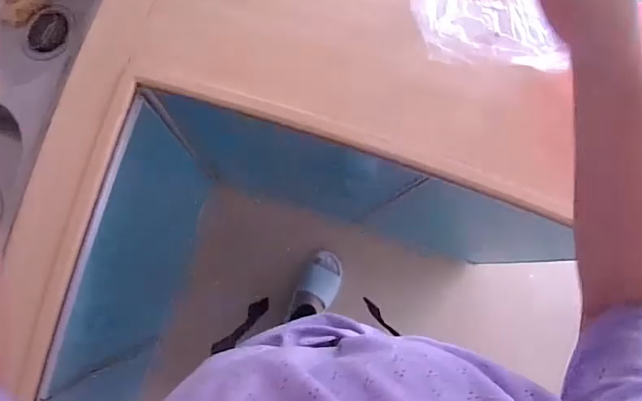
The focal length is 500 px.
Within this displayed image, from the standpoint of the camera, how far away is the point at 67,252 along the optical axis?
524mm

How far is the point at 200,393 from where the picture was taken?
0.297 metres

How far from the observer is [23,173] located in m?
0.537

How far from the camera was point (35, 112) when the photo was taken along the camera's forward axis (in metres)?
0.548

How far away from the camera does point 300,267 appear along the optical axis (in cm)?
124.8

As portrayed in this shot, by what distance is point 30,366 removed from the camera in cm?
51.0

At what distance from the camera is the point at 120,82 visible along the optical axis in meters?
0.554

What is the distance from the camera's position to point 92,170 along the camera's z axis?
0.536 m
